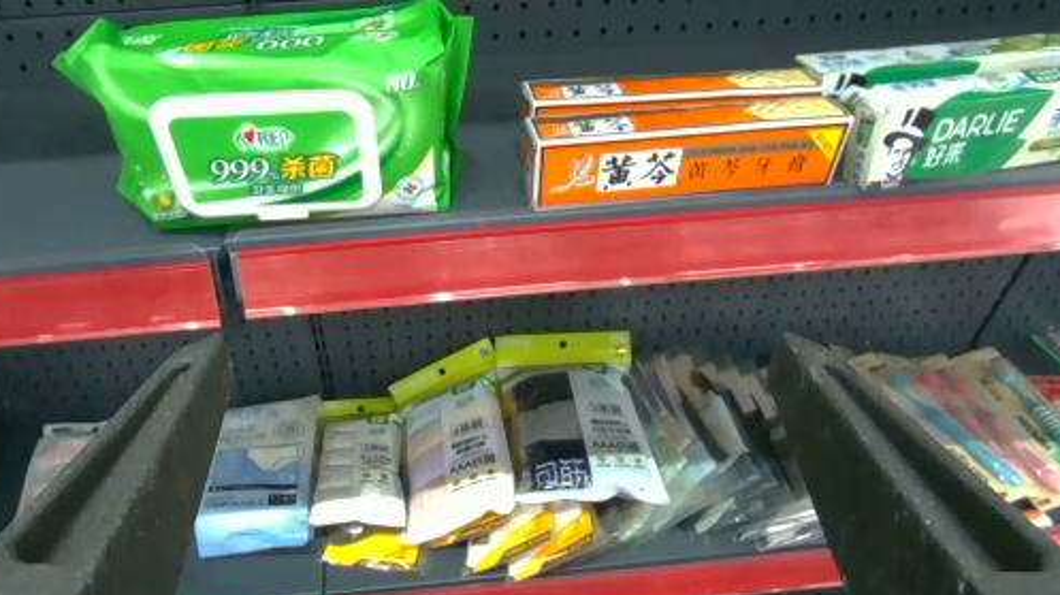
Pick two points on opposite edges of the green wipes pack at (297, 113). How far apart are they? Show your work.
Physical span ≈ 18.4 cm
Opposite edges: (111, 125), (460, 104)
Apparent span = √((460 − 111)² + (125 − 104)²) = 350 px
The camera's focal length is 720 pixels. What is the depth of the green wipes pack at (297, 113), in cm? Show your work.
Distance from the camera = focal length × physical span ÷ apparent span = 720 × 18.4 ÷ 350 = 37.9 cm
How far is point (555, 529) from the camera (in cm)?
68.9
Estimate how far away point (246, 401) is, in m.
0.882
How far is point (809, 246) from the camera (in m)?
0.439
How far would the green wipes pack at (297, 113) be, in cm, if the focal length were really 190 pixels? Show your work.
Distance from the camera = focal length × physical span ÷ apparent span = 190 × 18.4 ÷ 350 = 10.0 cm
